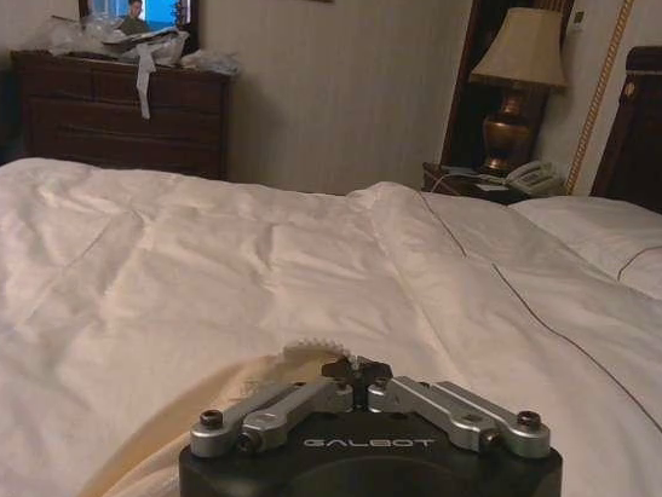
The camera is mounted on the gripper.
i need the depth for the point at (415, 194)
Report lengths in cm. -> 139.2 centimeters
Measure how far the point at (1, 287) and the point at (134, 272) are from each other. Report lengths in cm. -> 20.6 centimeters
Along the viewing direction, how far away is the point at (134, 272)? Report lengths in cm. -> 87.2 centimeters
